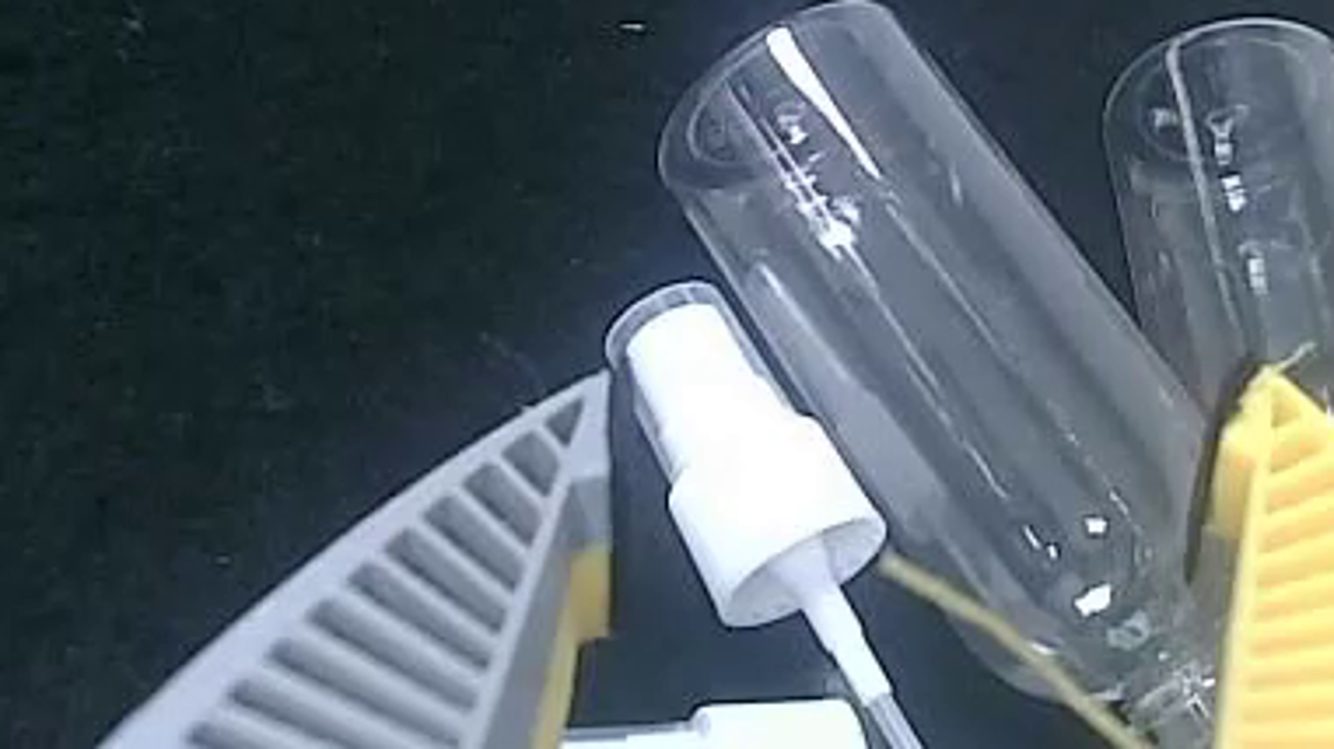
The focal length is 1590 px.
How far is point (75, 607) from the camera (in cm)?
17.4
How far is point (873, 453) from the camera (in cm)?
19.8
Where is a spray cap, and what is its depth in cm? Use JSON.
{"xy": [775, 523], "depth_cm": 18.6}
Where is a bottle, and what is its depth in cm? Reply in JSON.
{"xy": [1017, 428], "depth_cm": 19.4}
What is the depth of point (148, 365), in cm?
19.3
